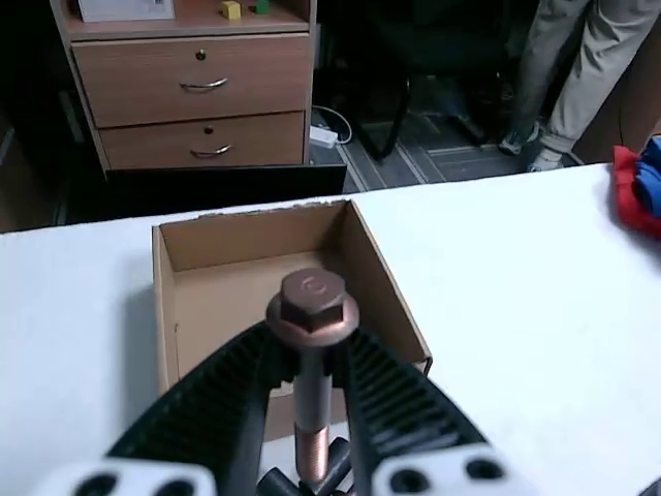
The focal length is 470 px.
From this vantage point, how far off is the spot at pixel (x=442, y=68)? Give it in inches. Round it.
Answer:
61 in
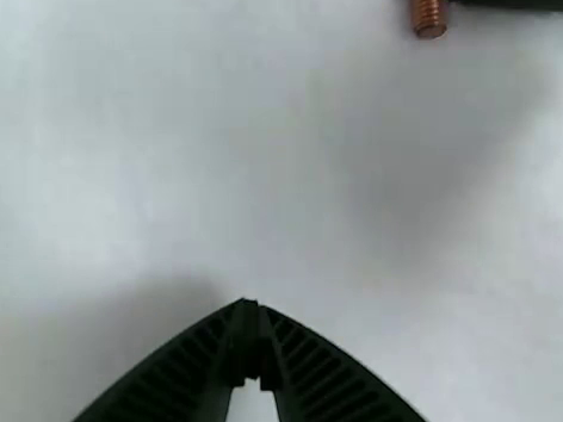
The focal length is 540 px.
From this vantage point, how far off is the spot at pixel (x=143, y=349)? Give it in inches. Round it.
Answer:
6 in
